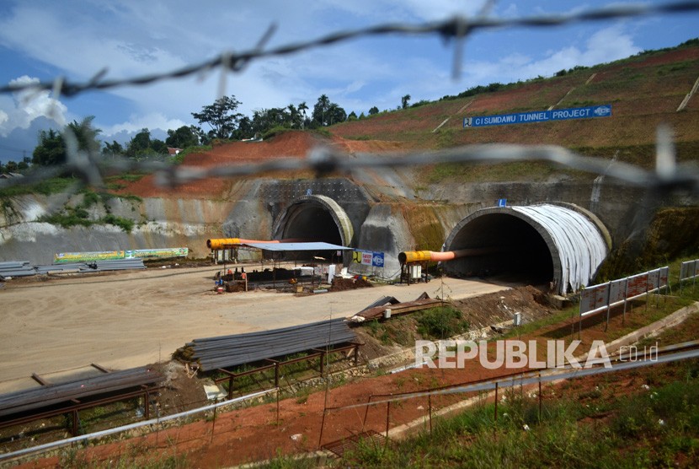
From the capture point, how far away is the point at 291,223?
35.2 metres

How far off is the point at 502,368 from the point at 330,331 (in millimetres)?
4917

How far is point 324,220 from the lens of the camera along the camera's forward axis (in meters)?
38.2

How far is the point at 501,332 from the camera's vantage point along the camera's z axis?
56.7 feet

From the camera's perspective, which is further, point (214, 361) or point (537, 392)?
point (214, 361)

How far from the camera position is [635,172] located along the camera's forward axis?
8.97 feet

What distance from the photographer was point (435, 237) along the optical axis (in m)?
29.5

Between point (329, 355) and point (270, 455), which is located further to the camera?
point (329, 355)

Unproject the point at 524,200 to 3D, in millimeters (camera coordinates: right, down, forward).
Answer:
(12961, -2530, 34969)

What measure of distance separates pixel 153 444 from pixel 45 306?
14303 mm

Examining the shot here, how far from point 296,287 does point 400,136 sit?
38.5 meters

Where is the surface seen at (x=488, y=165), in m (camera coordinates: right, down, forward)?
(12.19, -6.01, 41.25)

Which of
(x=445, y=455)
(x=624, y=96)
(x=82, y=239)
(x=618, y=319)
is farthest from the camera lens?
(x=624, y=96)

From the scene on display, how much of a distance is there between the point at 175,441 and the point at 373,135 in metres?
56.4

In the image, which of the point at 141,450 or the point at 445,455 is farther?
the point at 141,450

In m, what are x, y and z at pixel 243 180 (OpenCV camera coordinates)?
(-9.60, -4.94, 42.84)

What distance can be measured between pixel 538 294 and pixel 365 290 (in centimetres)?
820

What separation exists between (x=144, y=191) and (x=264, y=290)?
777 inches

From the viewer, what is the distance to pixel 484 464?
19.0 feet

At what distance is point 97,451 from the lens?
7.78m

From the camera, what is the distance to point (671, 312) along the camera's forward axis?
47.7ft

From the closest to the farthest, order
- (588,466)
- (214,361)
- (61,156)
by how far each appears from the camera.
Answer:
(588,466) < (61,156) < (214,361)

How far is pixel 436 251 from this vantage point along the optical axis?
2891 cm
